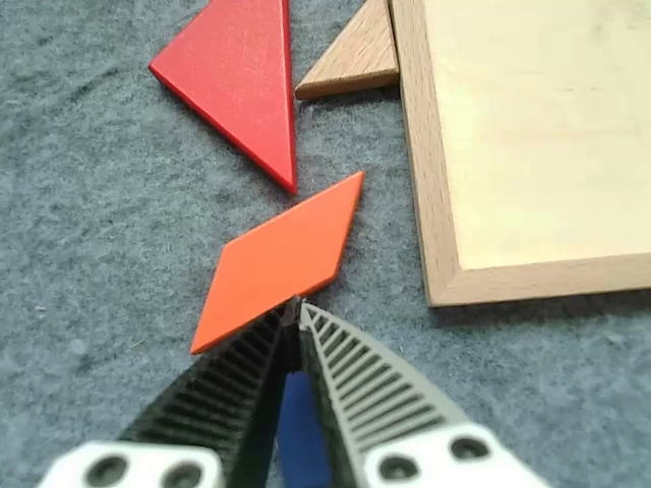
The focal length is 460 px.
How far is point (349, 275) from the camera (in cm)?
14.4
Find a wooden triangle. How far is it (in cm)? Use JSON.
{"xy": [357, 62], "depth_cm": 14.9}
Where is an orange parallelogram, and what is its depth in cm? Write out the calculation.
Pixel: (281, 261)
Opposite edges: (257, 227), (295, 295)
Size in pixels = sqrt((295 - 257)**2 + (295 - 227)**2) = 78 px
Physical size ~ 2.4 cm
Depth = focal length * physical size / size in pixels = 460 * 2.4 / 78 = 14.2 cm
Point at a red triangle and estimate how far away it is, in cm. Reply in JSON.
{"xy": [239, 76], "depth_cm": 15.2}
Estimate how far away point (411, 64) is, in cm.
15.4
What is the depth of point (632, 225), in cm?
13.6
